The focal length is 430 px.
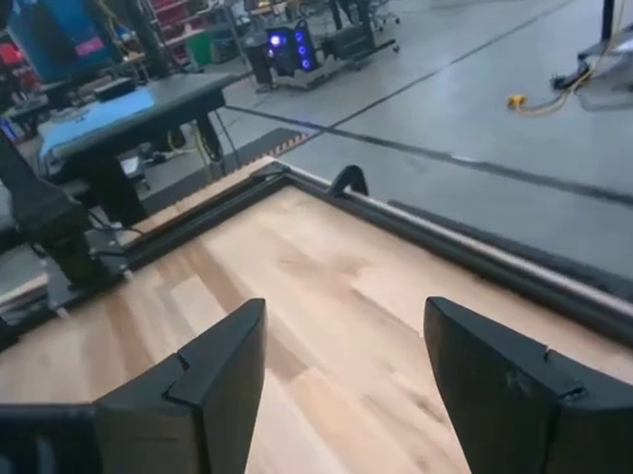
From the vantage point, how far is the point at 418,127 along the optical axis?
307.7cm

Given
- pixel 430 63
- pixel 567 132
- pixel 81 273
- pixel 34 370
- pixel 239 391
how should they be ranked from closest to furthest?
1. pixel 239 391
2. pixel 34 370
3. pixel 81 273
4. pixel 567 132
5. pixel 430 63

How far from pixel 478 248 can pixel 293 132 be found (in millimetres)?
3392

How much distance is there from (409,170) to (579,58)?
1606 millimetres

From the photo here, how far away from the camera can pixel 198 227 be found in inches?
28.28

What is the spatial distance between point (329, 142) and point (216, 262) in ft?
9.281

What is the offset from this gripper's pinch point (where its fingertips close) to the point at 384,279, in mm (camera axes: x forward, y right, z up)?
(383, 70, -30)

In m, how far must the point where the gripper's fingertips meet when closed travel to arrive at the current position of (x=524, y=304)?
0.353

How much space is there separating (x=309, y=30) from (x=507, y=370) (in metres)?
5.215

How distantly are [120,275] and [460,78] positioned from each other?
3637mm

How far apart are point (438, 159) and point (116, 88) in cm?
187.4

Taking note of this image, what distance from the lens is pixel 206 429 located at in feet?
0.204

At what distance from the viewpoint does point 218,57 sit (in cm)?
557.4

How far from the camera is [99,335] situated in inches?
22.10

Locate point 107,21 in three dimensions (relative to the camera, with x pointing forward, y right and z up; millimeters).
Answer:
(786, -393, 405)

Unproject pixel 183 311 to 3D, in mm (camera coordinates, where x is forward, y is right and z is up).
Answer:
(552, -173, -97)

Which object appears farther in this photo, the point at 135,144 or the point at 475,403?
the point at 135,144

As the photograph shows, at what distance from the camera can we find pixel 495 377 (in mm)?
74

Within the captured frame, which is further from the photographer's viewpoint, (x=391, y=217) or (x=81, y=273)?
(x=81, y=273)

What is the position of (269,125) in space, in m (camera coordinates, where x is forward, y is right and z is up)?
(4.084, -0.452, 1.066)

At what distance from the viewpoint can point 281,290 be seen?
531 mm

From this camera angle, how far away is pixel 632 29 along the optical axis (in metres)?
3.041

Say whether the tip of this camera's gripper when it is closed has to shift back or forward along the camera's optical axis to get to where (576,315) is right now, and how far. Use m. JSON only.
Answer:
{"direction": "forward", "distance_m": 0.262}

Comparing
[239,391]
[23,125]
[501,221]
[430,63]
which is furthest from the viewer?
[430,63]

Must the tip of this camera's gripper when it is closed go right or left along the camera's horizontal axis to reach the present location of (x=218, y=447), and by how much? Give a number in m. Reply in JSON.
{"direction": "left", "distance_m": 0.023}

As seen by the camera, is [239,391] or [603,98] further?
[603,98]

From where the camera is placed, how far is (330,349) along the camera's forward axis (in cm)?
42.9
